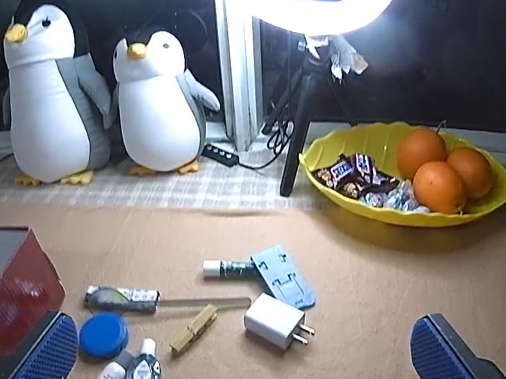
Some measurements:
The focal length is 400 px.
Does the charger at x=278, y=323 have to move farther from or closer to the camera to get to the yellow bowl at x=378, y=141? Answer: Farther
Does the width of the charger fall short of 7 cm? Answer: Yes
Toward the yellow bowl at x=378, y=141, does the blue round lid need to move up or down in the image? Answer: Up
